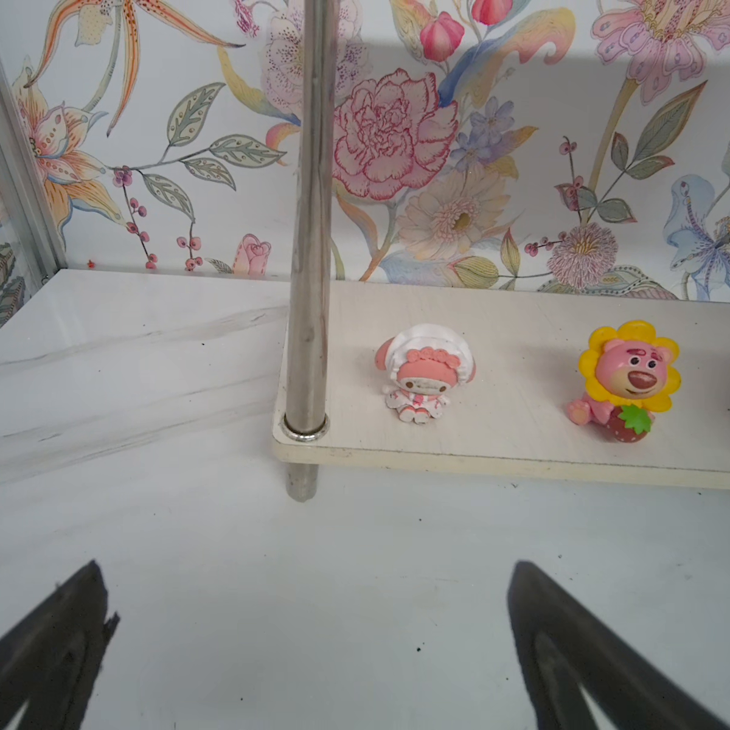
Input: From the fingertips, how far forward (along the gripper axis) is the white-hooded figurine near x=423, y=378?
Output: It's 14.6 centimeters.
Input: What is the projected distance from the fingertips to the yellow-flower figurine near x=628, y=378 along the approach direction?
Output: Roughly 14.8 centimeters.
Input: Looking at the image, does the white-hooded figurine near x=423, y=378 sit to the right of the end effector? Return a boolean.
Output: true
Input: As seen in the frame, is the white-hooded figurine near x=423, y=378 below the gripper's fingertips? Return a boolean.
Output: False.
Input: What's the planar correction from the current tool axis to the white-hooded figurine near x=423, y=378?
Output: The in-plane displacement from the gripper axis to the white-hooded figurine near x=423, y=378 amounts to 6.7 centimeters to the right and 3.1 centimeters down.
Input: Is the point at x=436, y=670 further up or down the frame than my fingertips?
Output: The point at x=436, y=670 is further down in the frame.
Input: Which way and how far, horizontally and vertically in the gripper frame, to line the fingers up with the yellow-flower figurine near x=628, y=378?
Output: It's 18.9 centimeters to the right and 3.3 centimeters down.
